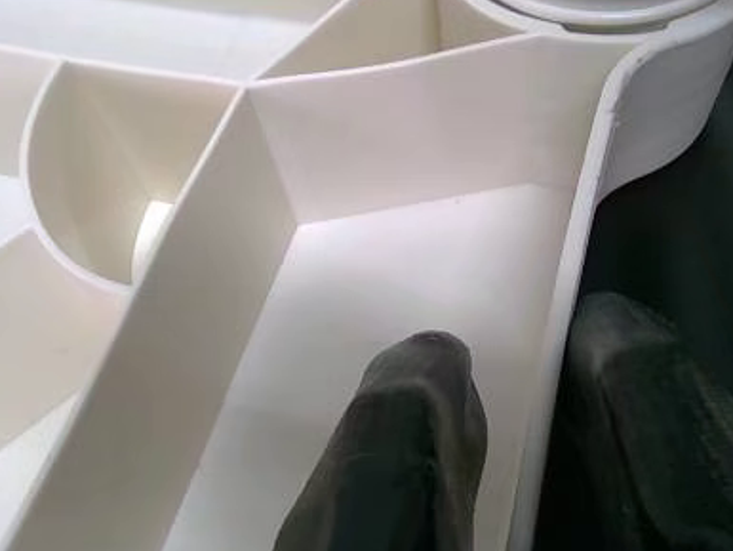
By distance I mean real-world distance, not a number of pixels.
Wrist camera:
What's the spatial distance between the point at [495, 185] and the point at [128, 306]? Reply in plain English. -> 3 inches or so.
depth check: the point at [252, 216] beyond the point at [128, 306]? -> Yep.
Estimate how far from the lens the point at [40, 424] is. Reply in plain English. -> Depth: 6 inches.
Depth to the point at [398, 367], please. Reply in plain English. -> Estimated at 3 inches.
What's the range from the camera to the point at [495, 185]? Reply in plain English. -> 6 inches.
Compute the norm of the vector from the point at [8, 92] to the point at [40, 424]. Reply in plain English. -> I get 3 inches.
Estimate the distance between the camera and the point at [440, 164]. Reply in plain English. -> The camera is 6 inches from the point at [440, 164].
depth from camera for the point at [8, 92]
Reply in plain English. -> 7 inches from the camera.
